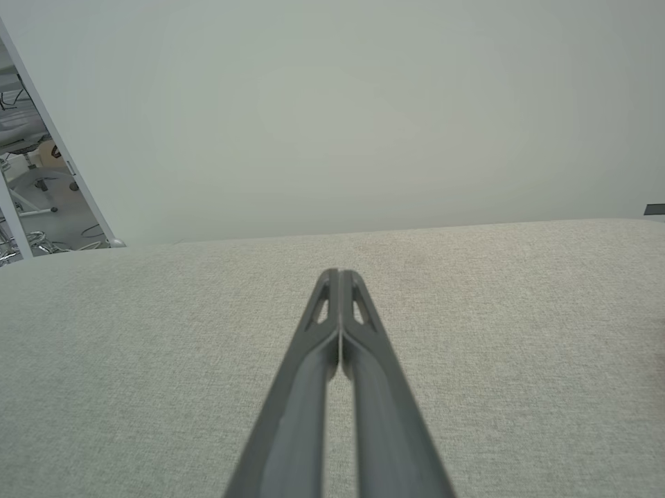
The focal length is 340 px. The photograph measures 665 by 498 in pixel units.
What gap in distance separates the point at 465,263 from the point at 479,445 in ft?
0.645

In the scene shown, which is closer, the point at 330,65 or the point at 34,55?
the point at 330,65

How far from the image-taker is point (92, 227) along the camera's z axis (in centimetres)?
177.7

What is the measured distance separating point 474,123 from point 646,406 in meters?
0.451

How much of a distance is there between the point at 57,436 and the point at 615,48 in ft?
2.462

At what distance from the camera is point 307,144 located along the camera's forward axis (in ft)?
2.045

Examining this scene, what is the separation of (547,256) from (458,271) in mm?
97

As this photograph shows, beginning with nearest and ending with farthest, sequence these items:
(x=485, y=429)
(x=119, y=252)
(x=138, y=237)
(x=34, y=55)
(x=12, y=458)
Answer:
1. (x=485, y=429)
2. (x=12, y=458)
3. (x=119, y=252)
4. (x=34, y=55)
5. (x=138, y=237)

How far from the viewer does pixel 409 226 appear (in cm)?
66.3

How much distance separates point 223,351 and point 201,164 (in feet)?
1.697

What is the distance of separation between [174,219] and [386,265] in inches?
24.13

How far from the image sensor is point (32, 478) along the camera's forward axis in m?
0.217

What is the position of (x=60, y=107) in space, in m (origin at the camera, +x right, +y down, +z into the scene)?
(-0.582, -0.303, 0.699)

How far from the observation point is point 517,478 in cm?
18.2

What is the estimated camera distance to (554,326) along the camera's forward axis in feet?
0.878

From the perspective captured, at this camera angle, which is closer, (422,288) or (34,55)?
(422,288)

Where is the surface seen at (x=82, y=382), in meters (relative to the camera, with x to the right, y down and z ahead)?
(-0.213, 0.114, 0.281)

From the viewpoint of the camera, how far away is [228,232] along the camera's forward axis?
30.56 inches

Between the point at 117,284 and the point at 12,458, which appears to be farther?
the point at 117,284

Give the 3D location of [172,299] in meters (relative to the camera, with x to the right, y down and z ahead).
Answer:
(-0.175, 0.055, 0.369)

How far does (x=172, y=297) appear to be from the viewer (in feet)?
1.222

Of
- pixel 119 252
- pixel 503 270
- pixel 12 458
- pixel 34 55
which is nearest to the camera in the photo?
pixel 12 458

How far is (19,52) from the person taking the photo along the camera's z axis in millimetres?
646
